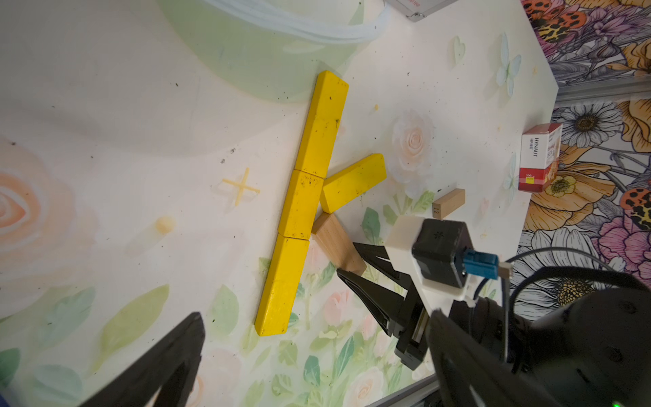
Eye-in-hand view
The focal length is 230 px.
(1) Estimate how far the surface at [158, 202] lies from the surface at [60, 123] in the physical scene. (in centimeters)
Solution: It's about 6.6 cm.
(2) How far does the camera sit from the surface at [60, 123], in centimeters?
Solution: It's 13.5 cm away.
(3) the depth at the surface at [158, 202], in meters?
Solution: The camera is 0.167 m from the surface at [158, 202].
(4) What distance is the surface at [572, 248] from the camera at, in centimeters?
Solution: It's roughly 61.4 cm from the lens.
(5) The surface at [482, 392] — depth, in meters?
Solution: Estimated at 0.066 m.
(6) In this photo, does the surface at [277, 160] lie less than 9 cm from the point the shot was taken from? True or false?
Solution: false
